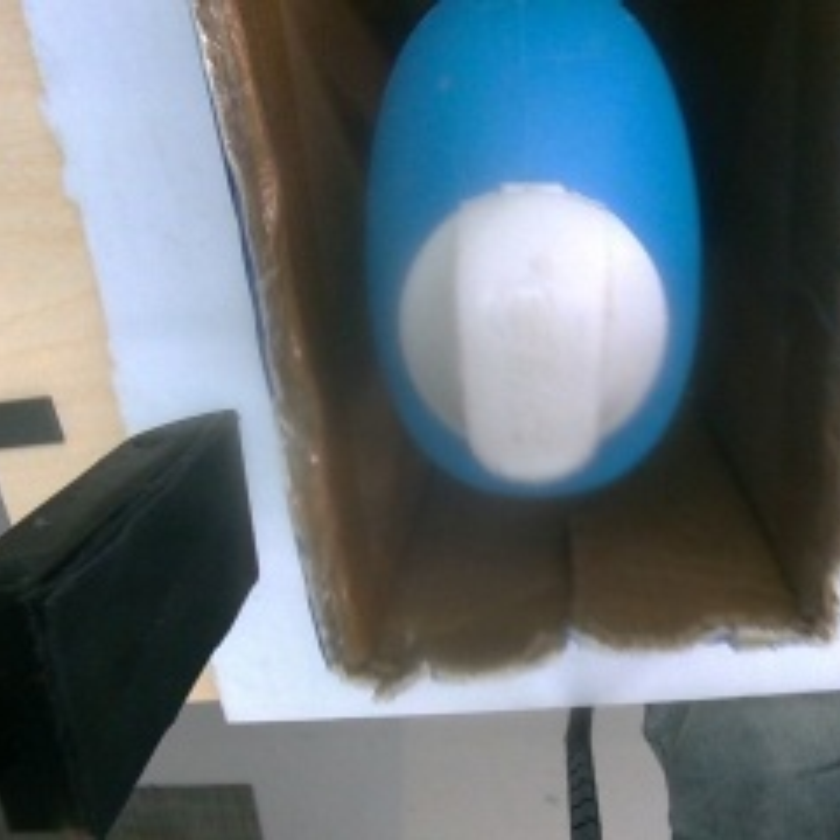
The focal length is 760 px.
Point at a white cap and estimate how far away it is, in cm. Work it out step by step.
Position in the image: (533, 334)
Endpoints: (441, 414), (627, 228)
Apparent size = √((627 - 441)² + (414 - 228)²) = 263 px
Actual size ≈ 3.1 cm
Distance from the camera = focal length × actual size / apparent size = 760 × 3.1 / 263 = 9.0 cm
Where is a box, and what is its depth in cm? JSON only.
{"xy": [295, 351], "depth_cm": 13.2}
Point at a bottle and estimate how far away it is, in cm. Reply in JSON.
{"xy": [533, 159], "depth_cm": 9.4}
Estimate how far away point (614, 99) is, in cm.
10.1
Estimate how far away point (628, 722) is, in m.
1.016
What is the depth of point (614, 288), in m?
0.087
